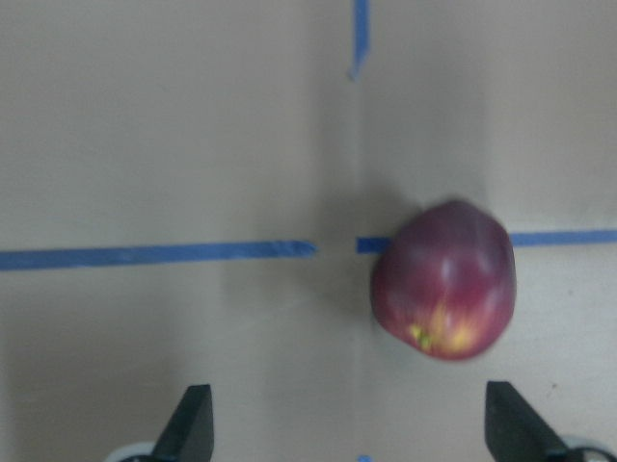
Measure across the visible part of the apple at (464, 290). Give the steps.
Physical size ≈ 7.9 cm
Edges: (389, 243), (510, 318)
Apparent size = √((510 - 389)² + (318 - 243)²) = 142 px
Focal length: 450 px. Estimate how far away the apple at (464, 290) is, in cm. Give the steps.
Distance = focal length · physical size / apparent size = 450 · 7.9 / 142 = 25.0 cm
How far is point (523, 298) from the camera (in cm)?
31.8
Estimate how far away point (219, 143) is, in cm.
25.4
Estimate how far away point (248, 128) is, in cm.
25.8
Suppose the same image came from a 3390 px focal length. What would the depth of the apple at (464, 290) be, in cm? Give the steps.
Distance = focal length · physical size / apparent size = 3390 · 7.9 / 142 = 188.6 cm
